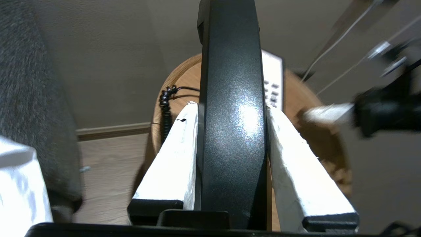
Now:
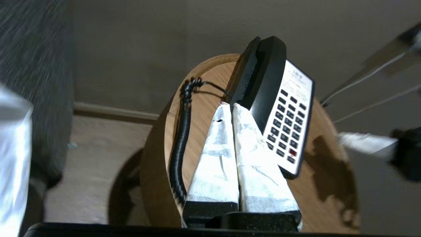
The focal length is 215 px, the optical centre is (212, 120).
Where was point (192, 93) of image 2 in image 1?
[171, 100]
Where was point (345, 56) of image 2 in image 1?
[315, 24]
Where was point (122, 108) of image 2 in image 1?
[121, 123]
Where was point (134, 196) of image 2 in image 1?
hidden
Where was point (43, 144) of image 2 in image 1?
[56, 174]
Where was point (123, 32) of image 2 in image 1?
[101, 57]
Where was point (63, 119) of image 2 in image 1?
[69, 148]
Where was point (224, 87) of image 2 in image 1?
[198, 87]
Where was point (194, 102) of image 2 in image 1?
[174, 107]
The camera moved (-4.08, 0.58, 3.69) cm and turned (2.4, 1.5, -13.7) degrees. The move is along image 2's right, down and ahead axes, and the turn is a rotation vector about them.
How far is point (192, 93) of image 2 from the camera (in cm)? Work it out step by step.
In image 1: (171, 100)
Lens distortion: small
Corrected for the turn = (171, 100) rotated by (-2.4, -1.5, 13.7) degrees = (170, 99)
Shift in x = 170 - 192 = -22 px
Pixels from centre = 170 - 212 = -42 px
Depth = (focal length * move right - pixels from centre * move ahead) / shift = (215 * (-4.08) - (-42) * 3.69) / (-22) = (-877.2 - (-154.98)) / (-22) = -722.22 / (-22) = 32.8 cm
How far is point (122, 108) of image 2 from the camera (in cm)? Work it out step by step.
In image 1: (121, 123)
Lens distortion: small
Corrected for the turn = (121, 123) rotated by (-2.4, -1.5, 13.7) degrees = (115, 109)
Shift in x = 115 - 122 = -7 px, too small to triangulate
Depth: about 78.9 cm
